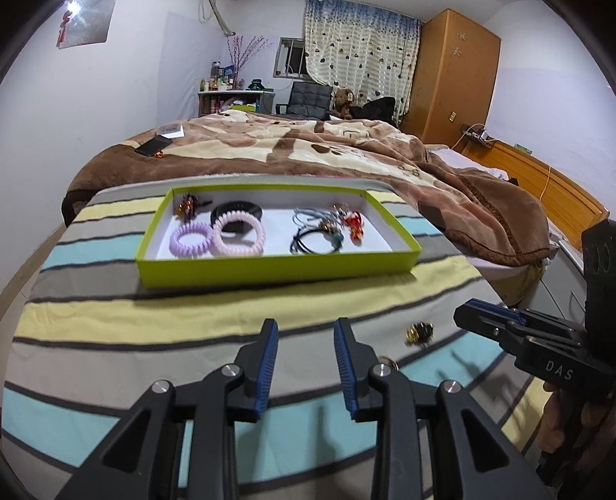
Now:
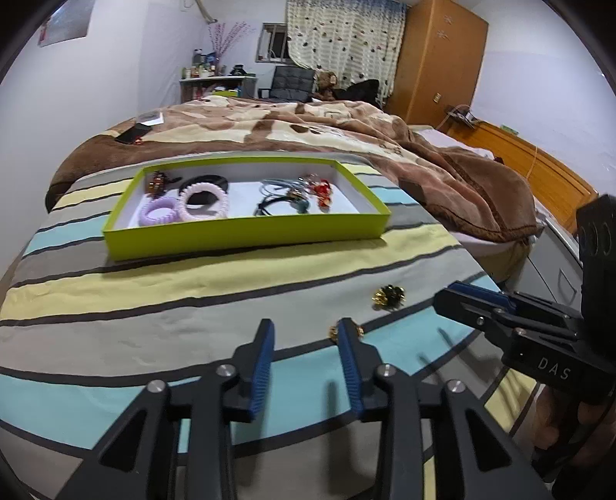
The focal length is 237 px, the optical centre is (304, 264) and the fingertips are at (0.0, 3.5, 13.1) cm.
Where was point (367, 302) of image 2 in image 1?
[400, 338]
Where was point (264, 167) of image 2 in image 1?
[296, 194]
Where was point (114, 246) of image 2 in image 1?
[147, 274]
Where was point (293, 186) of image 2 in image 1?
[326, 217]
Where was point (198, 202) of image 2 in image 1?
[232, 230]
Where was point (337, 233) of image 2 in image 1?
[372, 269]
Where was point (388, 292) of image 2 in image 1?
[420, 329]
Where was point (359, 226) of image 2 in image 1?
[392, 262]
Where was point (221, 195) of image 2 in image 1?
[257, 225]
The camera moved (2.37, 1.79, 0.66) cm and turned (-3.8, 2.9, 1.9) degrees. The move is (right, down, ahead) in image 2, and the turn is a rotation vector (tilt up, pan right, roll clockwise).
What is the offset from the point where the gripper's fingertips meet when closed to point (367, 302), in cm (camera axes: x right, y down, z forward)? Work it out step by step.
Match in image 1: (400, 338)
Lens distortion: too large to triangulate
Estimated depth ≈ 18.3 cm
Right of the camera ≈ 5.0 cm
Down from the camera ≈ 3.0 cm
From the fingertips = (right, down, depth) - fingertips = (5.0, 3.0, 18.3) - (0.0, 3.5, 13.1) = (5.0, -0.5, 5.2) cm
Between the fingers? no
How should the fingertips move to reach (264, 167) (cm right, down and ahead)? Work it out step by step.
Match in image 1: (296, 194)
Lens distortion: too large to triangulate
Estimated depth ≈ 30.4 cm
Right of the camera ≈ -5.5 cm
Down from the camera ≈ -13.4 cm
From the fingertips = (right, down, depth) - fingertips = (-5.5, -13.4, 30.4) - (0.0, 3.5, 13.1) = (-5.5, -16.9, 17.3) cm
Between the fingers? no
